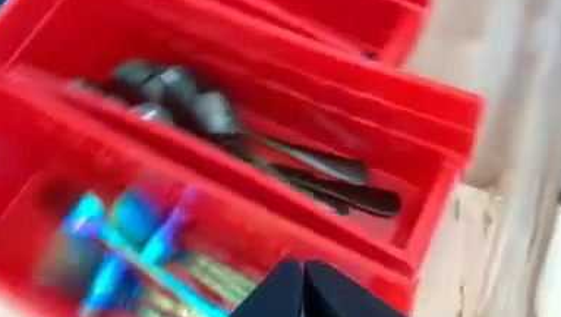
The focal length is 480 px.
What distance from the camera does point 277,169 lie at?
332mm

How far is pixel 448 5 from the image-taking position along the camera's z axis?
1.386 feet

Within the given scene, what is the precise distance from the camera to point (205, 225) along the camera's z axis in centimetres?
28.3

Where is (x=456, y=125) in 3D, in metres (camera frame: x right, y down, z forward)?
(0.099, -0.018, 0.279)

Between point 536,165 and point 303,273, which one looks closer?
point 303,273

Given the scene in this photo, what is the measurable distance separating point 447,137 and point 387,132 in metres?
0.036

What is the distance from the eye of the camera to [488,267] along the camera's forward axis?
0.324m

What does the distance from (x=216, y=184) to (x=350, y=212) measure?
0.119m

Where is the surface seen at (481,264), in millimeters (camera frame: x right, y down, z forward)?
(136, 72, 325)

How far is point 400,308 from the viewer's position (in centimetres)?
22.5

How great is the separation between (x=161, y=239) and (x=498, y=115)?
268 millimetres

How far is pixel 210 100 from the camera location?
1.051 feet

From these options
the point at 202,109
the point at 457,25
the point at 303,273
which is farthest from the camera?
the point at 457,25

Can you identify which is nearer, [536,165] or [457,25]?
[536,165]

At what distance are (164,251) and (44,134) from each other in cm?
10.5

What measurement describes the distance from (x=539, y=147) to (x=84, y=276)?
0.339 metres

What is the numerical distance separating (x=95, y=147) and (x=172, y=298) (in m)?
0.110

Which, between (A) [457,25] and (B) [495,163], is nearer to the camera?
(B) [495,163]

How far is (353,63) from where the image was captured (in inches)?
10.72

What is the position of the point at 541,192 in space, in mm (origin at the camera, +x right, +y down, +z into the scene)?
(185, 25, 349)

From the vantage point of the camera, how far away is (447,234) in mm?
334

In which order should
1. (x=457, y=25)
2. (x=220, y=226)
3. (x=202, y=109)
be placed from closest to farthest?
(x=220, y=226) < (x=202, y=109) < (x=457, y=25)

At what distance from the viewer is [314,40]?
28.1 centimetres
